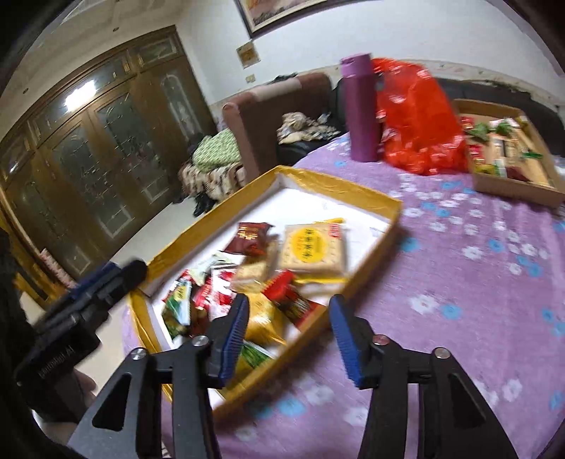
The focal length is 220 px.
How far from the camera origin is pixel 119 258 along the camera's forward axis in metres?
2.146

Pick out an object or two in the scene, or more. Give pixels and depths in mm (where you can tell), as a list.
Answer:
- red plastic bag [417, 120]: 286 mm
- yellow packet [263, 318]: 182 mm
- cardboard box [512, 191]
- dark red packet [249, 237]: 247 mm
- square cracker pack [311, 251]: 236 mm
- purple bottle [360, 109]: 331 mm

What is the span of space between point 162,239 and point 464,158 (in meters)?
2.440

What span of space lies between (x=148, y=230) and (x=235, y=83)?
2182 mm

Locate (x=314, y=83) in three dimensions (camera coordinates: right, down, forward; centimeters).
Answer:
(21.0, -126.0, 136.7)

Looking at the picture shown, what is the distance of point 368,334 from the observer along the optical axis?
0.275ft

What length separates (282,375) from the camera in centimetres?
17.2

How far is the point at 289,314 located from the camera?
19.2cm

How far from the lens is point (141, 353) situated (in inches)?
2.57

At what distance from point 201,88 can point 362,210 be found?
341.4 cm

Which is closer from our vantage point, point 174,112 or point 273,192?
point 273,192

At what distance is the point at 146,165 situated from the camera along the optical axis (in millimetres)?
2330

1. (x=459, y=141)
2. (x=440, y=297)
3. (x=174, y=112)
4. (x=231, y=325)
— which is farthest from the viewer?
(x=174, y=112)

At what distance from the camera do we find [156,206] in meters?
2.615

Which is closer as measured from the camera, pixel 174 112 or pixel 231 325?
pixel 231 325

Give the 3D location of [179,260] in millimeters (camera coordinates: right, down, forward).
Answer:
(-168, 26, 305)

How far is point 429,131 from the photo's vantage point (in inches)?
11.27

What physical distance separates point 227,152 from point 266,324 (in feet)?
5.946
